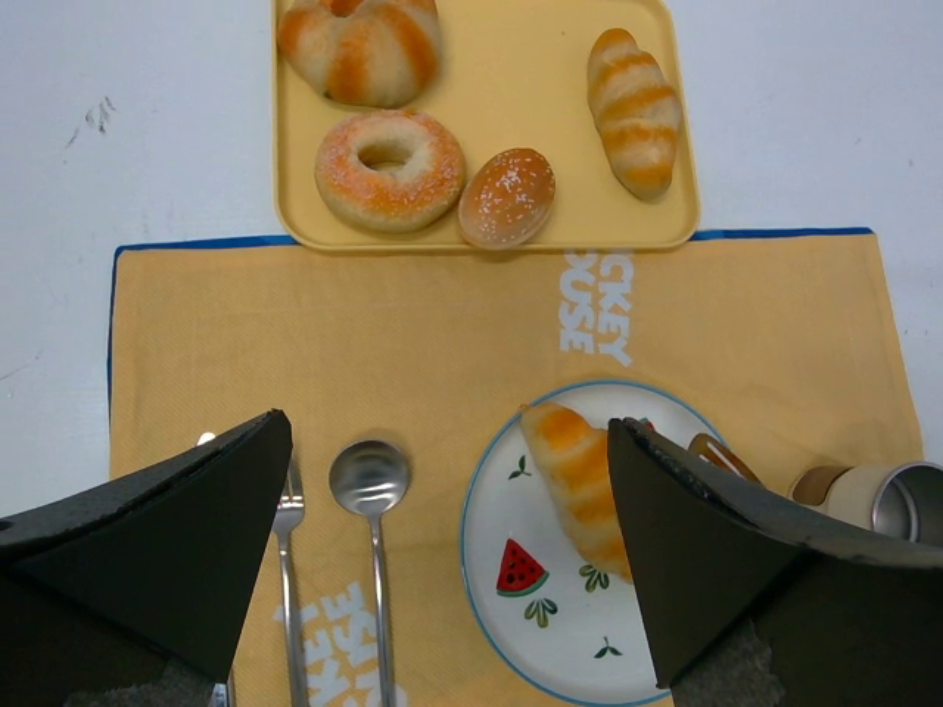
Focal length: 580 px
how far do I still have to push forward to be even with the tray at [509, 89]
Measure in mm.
I'd say 348 millimetres.
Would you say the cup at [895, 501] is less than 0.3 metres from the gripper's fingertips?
no
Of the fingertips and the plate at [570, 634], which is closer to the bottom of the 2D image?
The plate at [570, 634] is nearer the bottom of the 2D image than the fingertips.
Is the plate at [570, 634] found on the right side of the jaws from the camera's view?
yes
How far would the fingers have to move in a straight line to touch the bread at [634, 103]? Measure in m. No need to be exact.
It's 0.35 metres.
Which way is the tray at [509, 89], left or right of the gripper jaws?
Should be right.
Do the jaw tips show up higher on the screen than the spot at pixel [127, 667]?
Yes.
